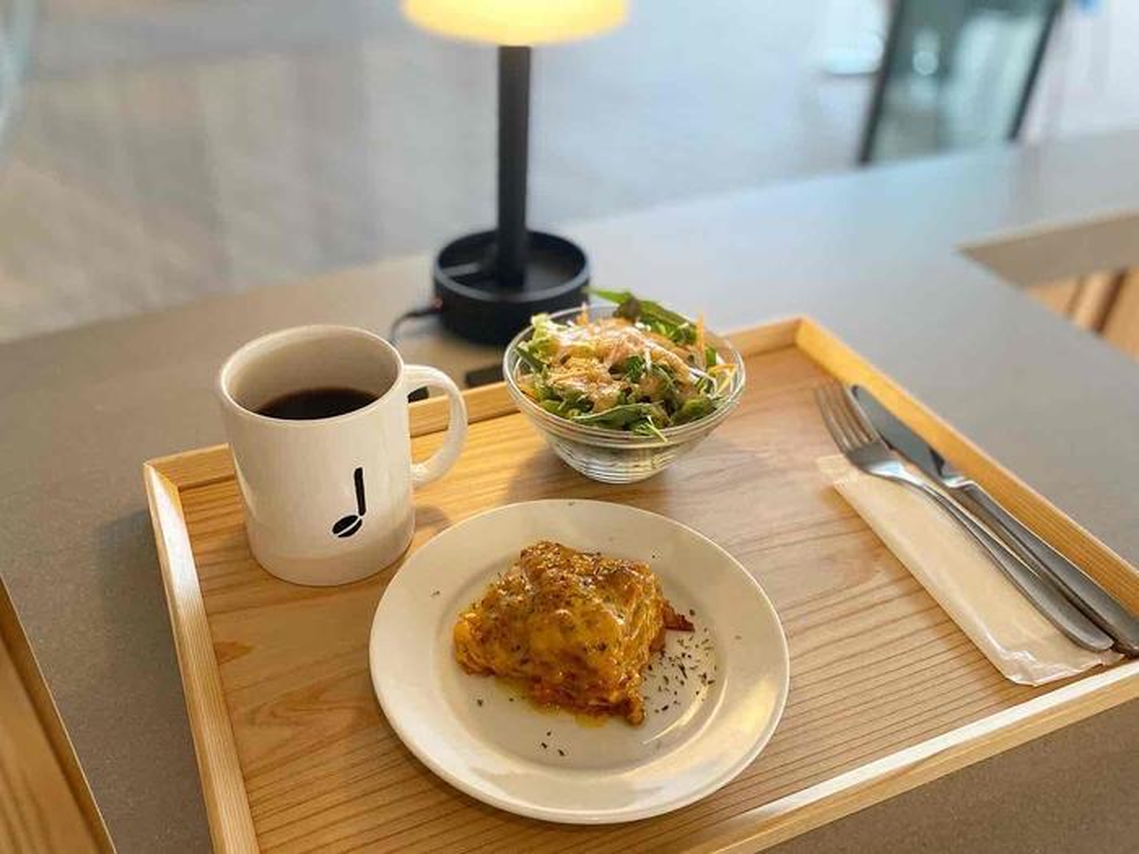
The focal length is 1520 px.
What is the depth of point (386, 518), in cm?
66.4
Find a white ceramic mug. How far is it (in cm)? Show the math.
Position in the image: (331, 459)
Endpoints: (324, 326), (337, 583)
Span in pixels = √((337 − 324)² + (583 − 326)²) = 257 px
Actual span ≈ 11.1 cm
Distance from the camera = focal length × actual span ÷ span in pixels = 1520 × 11.1 ÷ 257 = 65.6 cm
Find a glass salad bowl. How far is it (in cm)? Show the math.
Position in the image: (610, 441)
Endpoints: (518, 407), (715, 428)
Span in pixels = √((715 − 518)² + (428 − 407)²) = 198 px
Actual span ≈ 9.1 cm
Distance from the camera = focal length × actual span ÷ span in pixels = 1520 × 9.1 ÷ 198 = 69.9 cm
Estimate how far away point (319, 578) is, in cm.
66.3
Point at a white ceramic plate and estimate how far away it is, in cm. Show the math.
Position in the image: (565, 747)
Endpoints: (370, 653), (786, 688)
Span in pixels = √((786 − 370)² + (688 − 653)²) = 417 px
Actual span ≈ 16.8 cm
Distance from the camera = focal length × actual span ÷ span in pixels = 1520 × 16.8 ÷ 417 = 61.2 cm
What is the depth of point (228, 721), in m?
0.610
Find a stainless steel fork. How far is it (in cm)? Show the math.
Position in the image: (994, 549)
Endpoints: (816, 396), (1108, 646)
Span in pixels = √((1108 − 816)² + (646 − 396)²) = 384 px
Actual span ≈ 18.9 cm
Distance from the camera = focal length × actual span ÷ span in pixels = 1520 × 18.9 ÷ 384 = 74.8 cm
